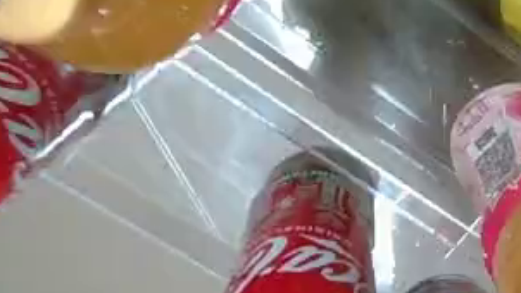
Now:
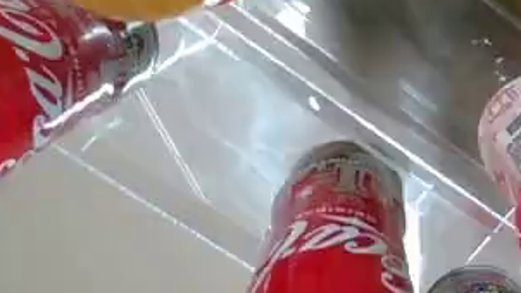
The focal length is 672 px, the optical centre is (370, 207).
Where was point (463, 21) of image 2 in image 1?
[436, 28]
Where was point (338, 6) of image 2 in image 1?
[314, 16]
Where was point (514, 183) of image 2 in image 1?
[481, 200]
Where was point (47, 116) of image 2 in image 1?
[26, 159]
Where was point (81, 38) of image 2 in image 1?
[59, 77]
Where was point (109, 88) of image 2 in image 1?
[89, 115]
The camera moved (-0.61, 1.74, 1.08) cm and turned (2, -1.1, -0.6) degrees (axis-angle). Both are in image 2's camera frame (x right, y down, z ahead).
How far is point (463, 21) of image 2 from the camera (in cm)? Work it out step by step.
In image 1: (436, 28)
Lens distortion: small
Without the rotation = (436, 28) rotated by (-2, 1.1, 0.6) degrees = (450, 53)
Shift in y = 53 - 21 = 32 px
Pixels from centre = 53 - 207 = -154 px
Depth = (focal length × move down - pixels from centre × move ahead) / shift = (672 × 1.74 - (-154) × 1.08) / 32 = (1169.28 - (-166.32)) / 32 = 1335.6 / 32 = 41.7 cm
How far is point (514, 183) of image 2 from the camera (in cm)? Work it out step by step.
In image 1: (481, 200)
Lens distortion: small
Without the rotation = (481, 200) rotated by (-2, 1.1, 0.6) degrees = (494, 225)
Shift in y = 225 - 183 = 42 px
Pixels from centre = 225 - 207 = 18 px
Depth = (focal length × move down - pixels from centre × move ahead) / shift = (672 × 1.74 - 18 × 1.08) / 42 = (1169.28 - 19.44) / 42 = 1149.84 / 42 = 27.4 cm
